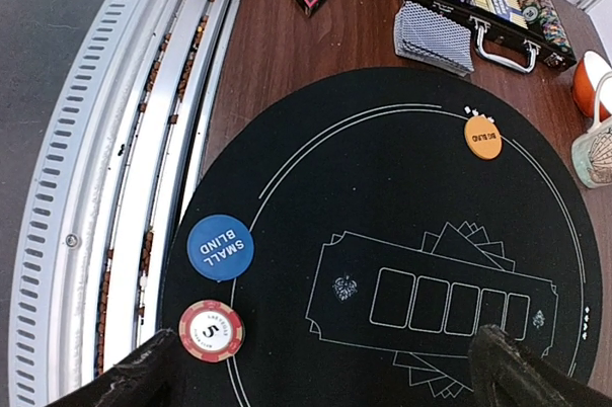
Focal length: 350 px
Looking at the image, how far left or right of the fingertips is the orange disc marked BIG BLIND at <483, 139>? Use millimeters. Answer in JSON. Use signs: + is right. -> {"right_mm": 165}
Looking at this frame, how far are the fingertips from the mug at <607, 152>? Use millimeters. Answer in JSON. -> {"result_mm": 415}
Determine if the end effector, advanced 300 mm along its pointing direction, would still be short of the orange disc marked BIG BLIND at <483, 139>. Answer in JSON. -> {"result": false}
